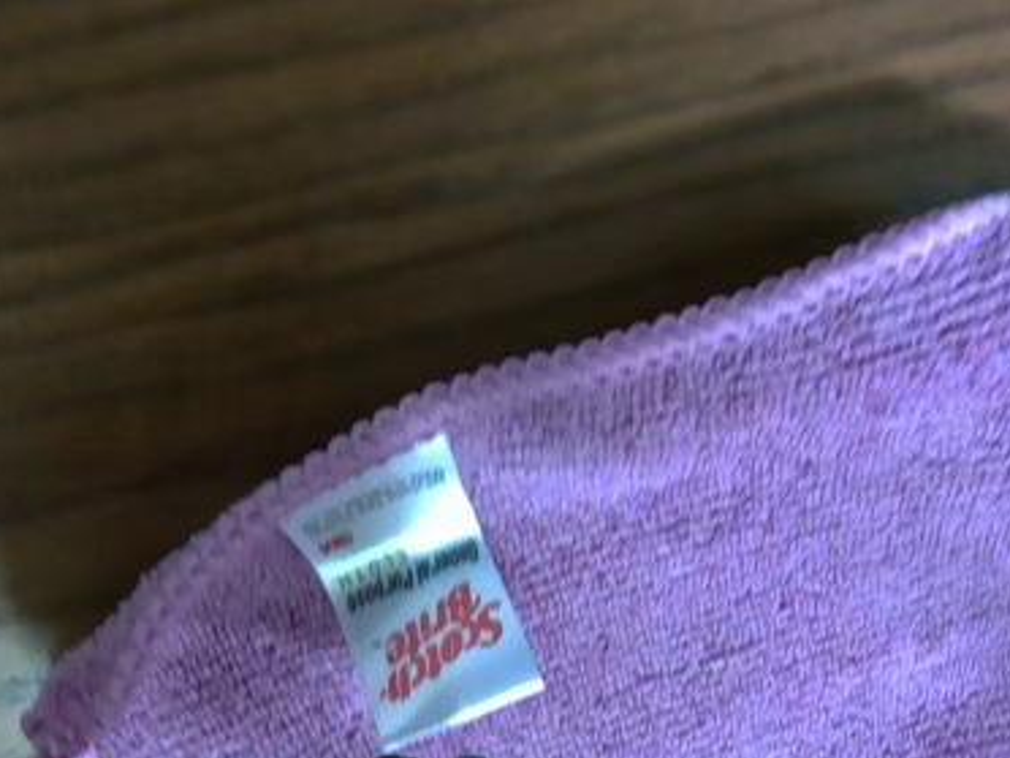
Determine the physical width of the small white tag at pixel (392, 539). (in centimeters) 1.9 cm
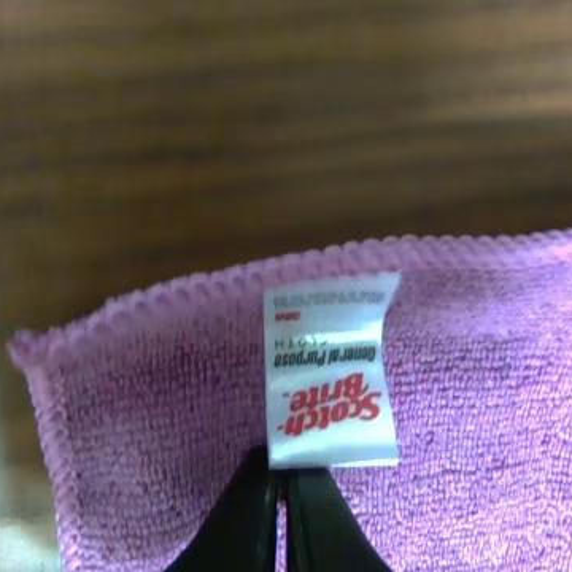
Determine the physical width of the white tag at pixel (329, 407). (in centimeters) 2.0 cm
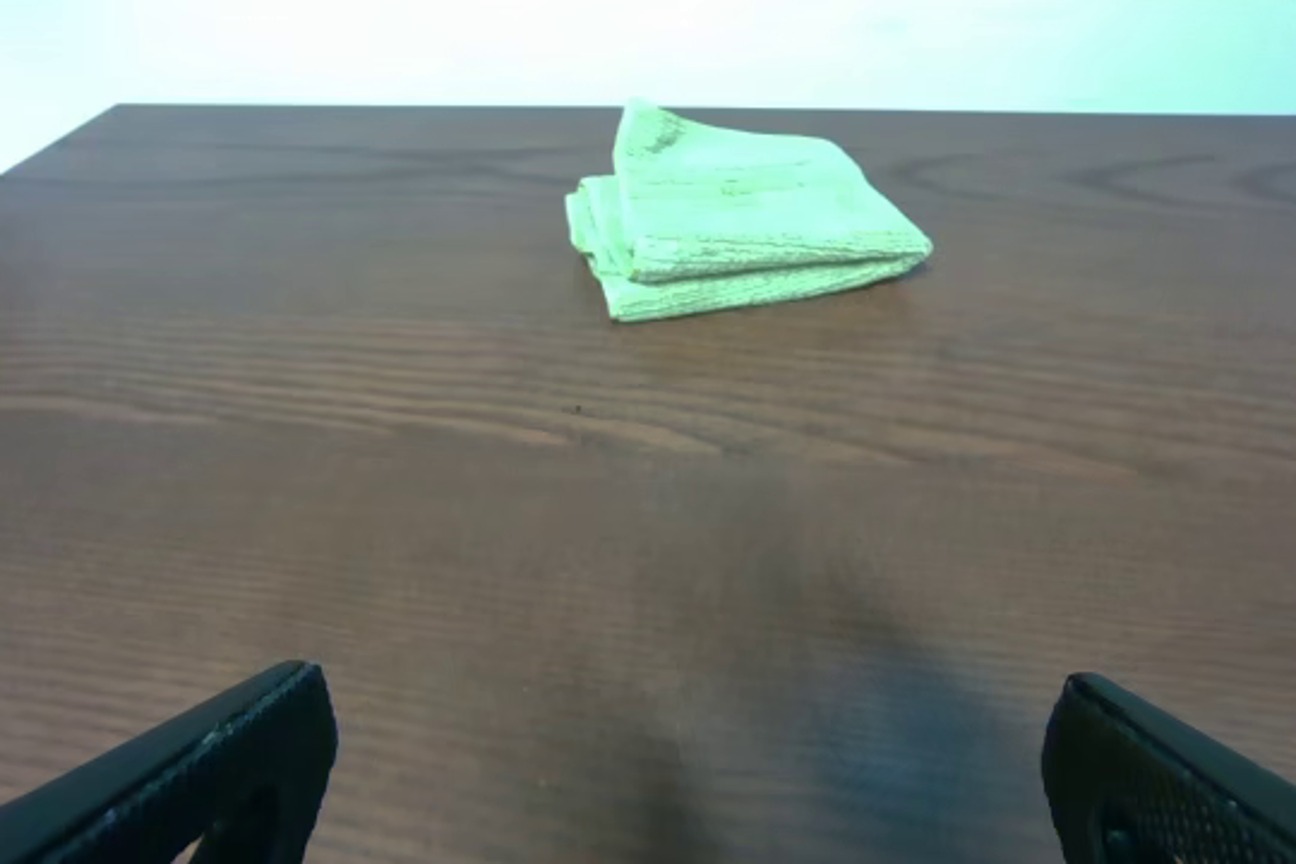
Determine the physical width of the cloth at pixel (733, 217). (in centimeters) 15.3 cm
